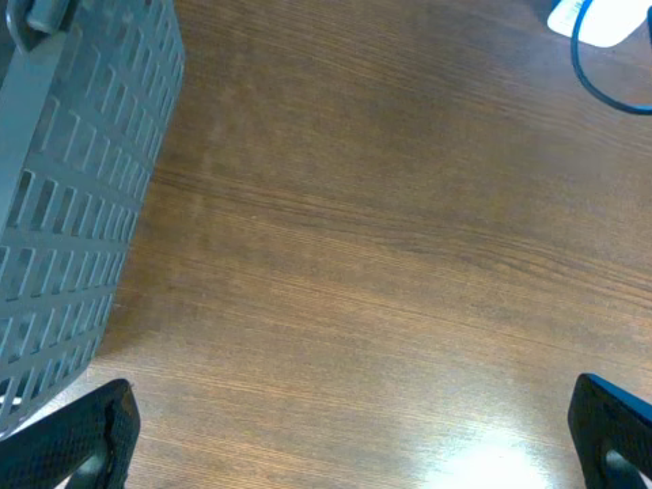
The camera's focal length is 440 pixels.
The grey slatted basket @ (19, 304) sits twenty-three centimetres from the gripper's fingertips.
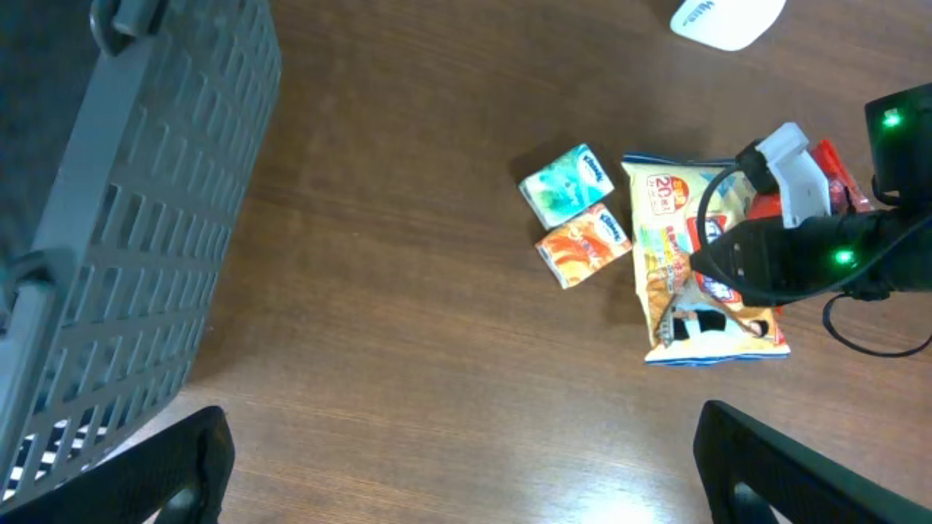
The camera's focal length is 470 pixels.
The grey slatted basket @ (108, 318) sits twenty-two centimetres from the gripper's fingertips.
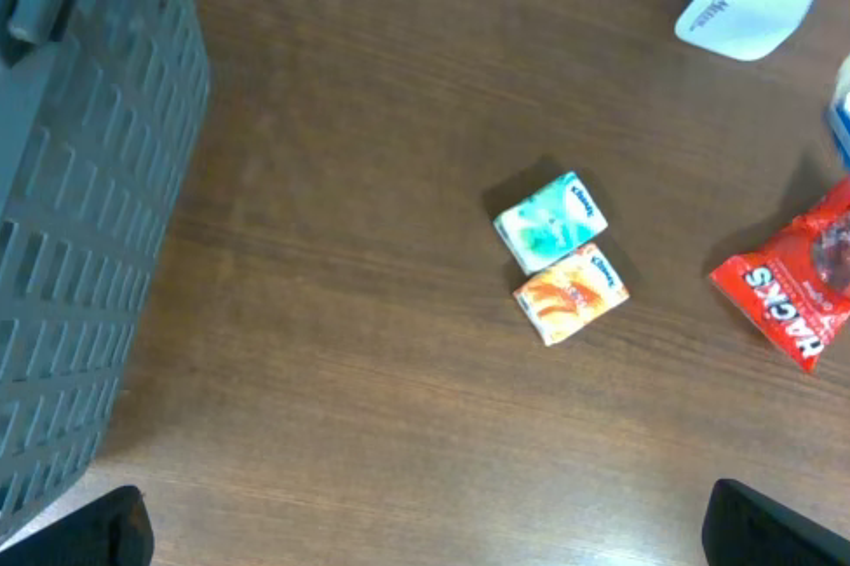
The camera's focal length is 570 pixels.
The grey slatted basket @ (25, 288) sits twenty-one centimetres from the gripper's fingertips.
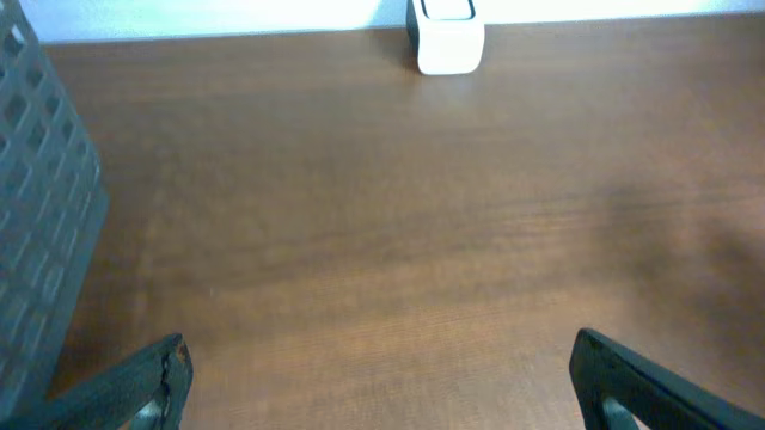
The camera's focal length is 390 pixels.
The grey slatted basket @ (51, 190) sits thirty-one centimetres from the gripper's fingertips.
